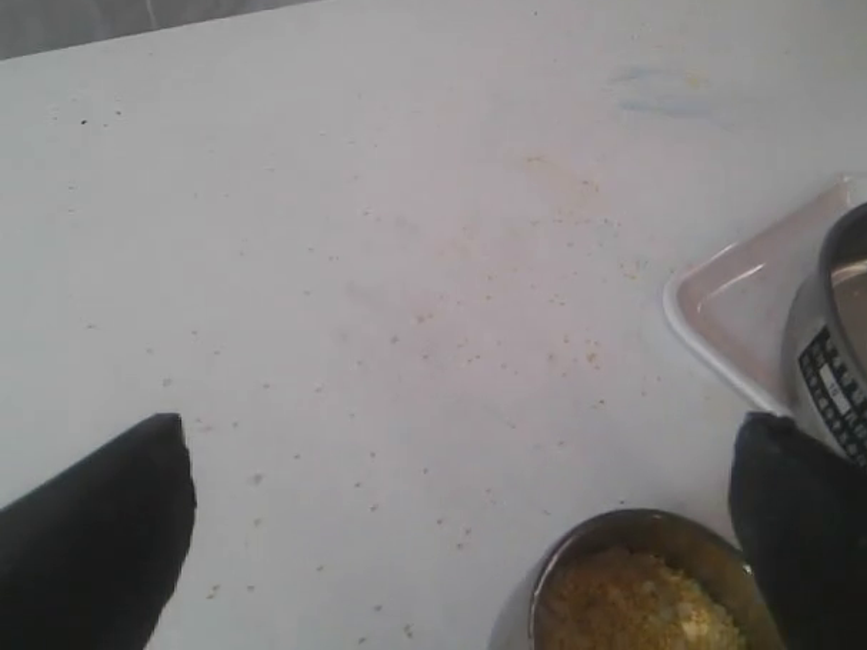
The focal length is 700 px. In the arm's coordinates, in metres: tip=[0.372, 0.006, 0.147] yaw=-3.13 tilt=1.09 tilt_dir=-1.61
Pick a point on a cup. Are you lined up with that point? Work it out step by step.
Cup: at (573, 566)
Where the gripper would land if it went straight down: below the picture
Offset right in the picture ~ 0.037 m
Offset up in the picture ~ 0.012 m
Picture right, in the arm's axes = (cos(yaw), sin(yaw)) = (cos(-3.13), sin(-3.13)) = (-1.000, -0.012)
Picture up, in the arm's axes = (-sin(yaw), cos(yaw)) = (0.012, -1.000)
Move = offset right * picture right + offset up * picture up = 0.037 * (-1.000, -0.012) + 0.012 * (0.012, -1.000) = (-0.037, -0.012) m
Target = tip + move = (0.372, 0.006) + (-0.037, -0.012) = (0.335, -0.006) m
Distance to move = sqrt((-0.037)**2 + (-0.012)**2) = 0.039 m
Lined up (within 0.02 m)? 0.039 >= 0.02, so no
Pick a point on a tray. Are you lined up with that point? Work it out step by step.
Tray: at (729, 299)
Where the gripper would land if it went straight down: below the picture
Offset right in the picture ~ 0.145 m
Offset up in the picture ~ 0.164 m
Picture right, in the arm's axes = (cos(yaw), sin(yaw)) = (cos(-3.13), sin(-3.13)) = (-1.000, -0.012)
Picture up, in the arm's axes = (-sin(yaw), cos(yaw)) = (0.012, -1.000)
Move = offset right * picture right + offset up * picture up = 0.145 * (-1.000, -0.012) + 0.164 * (0.012, -1.000) = (-0.143, -0.166) m
Target = tip + move = (0.372, 0.006) + (-0.143, -0.166) = (0.229, -0.160) m
Distance to move = sqrt((-0.143)**2 + (-0.166)**2) = 0.219 m
Lined up (within 0.02 m)? 0.219 >= 0.02, so no
